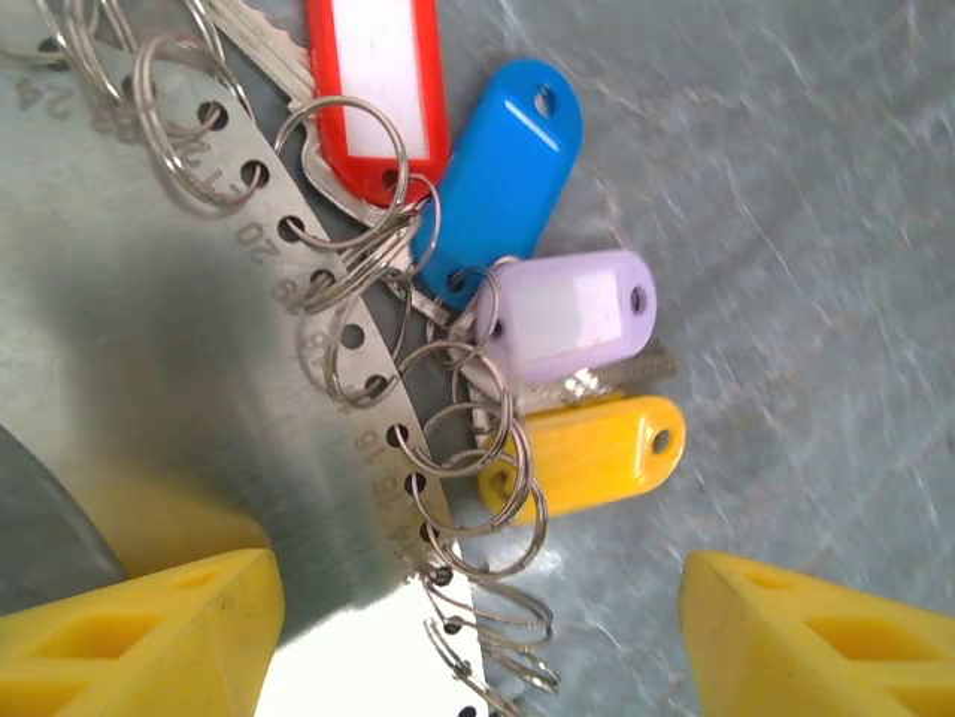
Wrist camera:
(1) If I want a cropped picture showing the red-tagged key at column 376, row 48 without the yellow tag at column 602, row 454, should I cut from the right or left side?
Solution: right
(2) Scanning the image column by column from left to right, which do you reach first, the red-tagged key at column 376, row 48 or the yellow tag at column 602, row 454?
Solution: the red-tagged key
